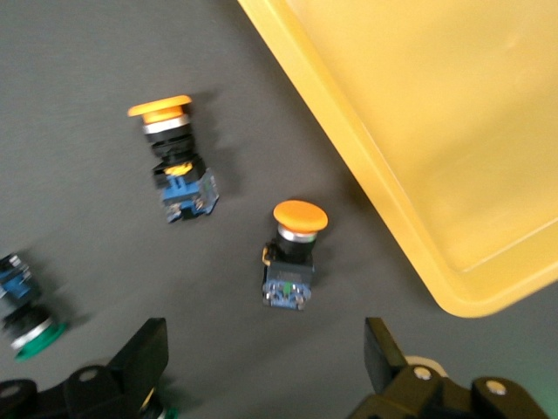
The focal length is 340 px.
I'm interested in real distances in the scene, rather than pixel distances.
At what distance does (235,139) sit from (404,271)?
0.18 m

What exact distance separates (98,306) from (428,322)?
11.51 inches

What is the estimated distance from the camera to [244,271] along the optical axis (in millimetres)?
282

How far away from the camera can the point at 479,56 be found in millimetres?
222

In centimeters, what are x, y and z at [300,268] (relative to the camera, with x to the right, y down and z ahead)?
(1.4, 4.2, 24.7)

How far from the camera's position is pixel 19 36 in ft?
0.71

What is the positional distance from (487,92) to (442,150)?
0.05 m

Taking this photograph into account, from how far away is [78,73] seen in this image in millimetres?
225

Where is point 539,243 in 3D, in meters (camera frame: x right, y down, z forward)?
(0.203, 0.025, 0.263)

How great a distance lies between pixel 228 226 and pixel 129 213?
77mm

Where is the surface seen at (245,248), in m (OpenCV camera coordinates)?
(-0.029, 0.030, 0.274)

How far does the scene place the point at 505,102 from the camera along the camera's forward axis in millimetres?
233

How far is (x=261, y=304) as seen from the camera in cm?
29.4

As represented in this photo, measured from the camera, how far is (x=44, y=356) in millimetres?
310

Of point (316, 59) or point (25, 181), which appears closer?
point (316, 59)

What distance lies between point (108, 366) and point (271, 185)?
0.545 ft

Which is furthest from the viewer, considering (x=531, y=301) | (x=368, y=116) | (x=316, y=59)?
(x=531, y=301)

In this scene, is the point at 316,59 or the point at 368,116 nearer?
the point at 316,59

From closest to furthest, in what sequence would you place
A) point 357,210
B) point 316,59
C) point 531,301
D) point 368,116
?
1. point 316,59
2. point 368,116
3. point 357,210
4. point 531,301

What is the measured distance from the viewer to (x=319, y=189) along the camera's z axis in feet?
0.84

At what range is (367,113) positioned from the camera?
0.23 metres

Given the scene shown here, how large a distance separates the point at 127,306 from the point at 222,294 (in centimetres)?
8.4

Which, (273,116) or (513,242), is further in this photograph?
(513,242)
